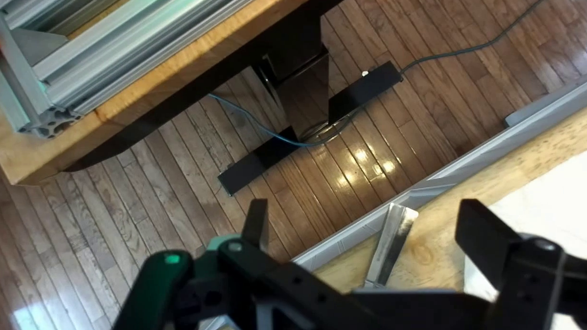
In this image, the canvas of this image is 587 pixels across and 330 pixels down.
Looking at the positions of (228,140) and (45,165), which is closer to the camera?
(45,165)

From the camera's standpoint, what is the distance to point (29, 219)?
1232 mm

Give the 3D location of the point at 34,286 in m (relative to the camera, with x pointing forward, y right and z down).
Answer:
(1.224, -0.895, 0.422)

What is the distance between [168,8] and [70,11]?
93mm

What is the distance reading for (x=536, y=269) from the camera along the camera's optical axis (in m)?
0.094

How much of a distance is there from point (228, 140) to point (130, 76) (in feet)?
2.845

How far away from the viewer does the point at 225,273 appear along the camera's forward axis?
0.111m

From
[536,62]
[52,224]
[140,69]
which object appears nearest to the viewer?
[140,69]

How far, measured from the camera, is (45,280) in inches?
48.08

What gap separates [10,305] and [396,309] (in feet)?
5.210

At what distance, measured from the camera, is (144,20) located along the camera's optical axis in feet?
0.969

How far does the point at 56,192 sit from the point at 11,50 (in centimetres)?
112.7

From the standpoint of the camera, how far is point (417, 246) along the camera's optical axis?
23.2cm

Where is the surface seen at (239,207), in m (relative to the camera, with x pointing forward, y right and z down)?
(1.165, -0.178, 0.140)

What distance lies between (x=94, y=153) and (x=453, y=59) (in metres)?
1.117

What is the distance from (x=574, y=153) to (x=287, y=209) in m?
0.968

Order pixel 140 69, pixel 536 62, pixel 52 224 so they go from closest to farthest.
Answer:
1. pixel 140 69
2. pixel 536 62
3. pixel 52 224

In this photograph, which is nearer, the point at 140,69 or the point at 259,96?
the point at 140,69

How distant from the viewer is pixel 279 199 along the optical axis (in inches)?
45.93

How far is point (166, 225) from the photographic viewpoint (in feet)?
3.886

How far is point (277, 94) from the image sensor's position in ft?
1.823

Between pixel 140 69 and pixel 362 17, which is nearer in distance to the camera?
pixel 140 69

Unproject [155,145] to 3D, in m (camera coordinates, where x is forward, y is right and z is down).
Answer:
(1.193, -0.464, -0.064)
